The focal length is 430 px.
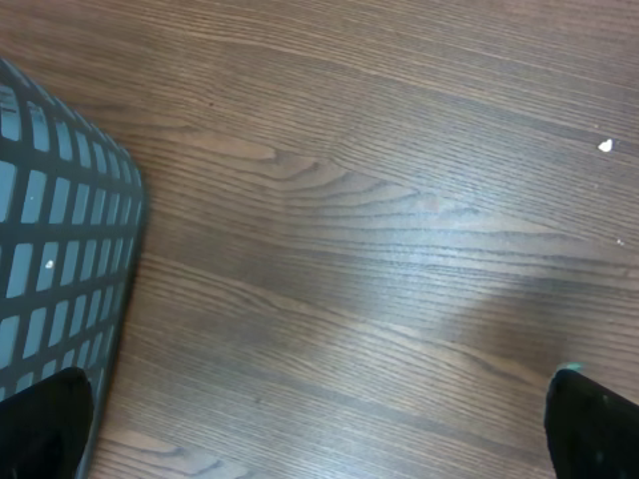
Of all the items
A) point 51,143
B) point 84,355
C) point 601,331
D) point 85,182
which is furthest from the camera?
point 601,331

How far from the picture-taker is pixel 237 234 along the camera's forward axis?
0.390 m

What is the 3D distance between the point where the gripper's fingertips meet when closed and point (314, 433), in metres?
0.326

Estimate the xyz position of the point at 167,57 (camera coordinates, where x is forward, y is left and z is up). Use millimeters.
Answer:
(392, 140, 166)

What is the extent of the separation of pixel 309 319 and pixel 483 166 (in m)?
0.206

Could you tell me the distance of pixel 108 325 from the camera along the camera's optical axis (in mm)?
345

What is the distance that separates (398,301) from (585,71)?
260mm

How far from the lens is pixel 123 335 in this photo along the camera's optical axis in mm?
394

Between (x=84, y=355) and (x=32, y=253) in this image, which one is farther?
(x=84, y=355)

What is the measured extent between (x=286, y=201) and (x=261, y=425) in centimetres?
20.4

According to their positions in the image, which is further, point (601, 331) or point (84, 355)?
point (601, 331)

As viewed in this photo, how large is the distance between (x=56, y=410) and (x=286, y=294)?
1.023 feet

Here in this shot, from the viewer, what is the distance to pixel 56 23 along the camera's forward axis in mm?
396

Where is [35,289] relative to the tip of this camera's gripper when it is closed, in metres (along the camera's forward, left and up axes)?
(0.142, 0.156, 0.006)

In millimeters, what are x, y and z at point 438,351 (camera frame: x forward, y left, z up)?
(385, -106, -100)

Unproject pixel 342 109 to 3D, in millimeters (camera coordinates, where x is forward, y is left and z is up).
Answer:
(387, -21, 116)

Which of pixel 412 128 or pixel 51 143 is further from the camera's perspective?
pixel 412 128

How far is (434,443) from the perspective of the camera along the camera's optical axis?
0.385 m

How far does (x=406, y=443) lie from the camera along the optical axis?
1.267ft

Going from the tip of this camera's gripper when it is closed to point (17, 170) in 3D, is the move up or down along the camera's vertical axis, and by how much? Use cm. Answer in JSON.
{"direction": "up", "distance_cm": 6.7}

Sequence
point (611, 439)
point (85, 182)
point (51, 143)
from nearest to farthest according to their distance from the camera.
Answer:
point (611, 439) < point (51, 143) < point (85, 182)

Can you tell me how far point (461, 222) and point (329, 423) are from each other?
215mm

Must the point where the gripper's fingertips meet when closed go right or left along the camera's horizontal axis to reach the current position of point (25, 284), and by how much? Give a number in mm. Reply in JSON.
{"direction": "left", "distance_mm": 155}

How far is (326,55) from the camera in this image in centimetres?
38.8

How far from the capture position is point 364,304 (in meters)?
0.387

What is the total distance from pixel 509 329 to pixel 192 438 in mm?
303

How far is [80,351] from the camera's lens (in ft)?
1.008
